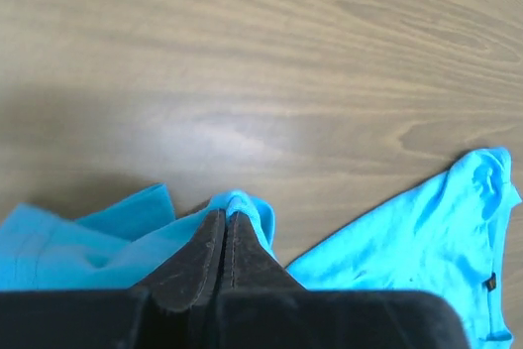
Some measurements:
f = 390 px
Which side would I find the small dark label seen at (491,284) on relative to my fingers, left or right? Confirmed: right.
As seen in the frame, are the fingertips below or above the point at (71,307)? In the frame, the fingertips are above the point at (71,307).
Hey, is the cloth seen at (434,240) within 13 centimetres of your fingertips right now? no
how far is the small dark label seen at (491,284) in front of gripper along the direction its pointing Something like 3.5 inches.
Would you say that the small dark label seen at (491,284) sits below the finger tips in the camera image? Yes.
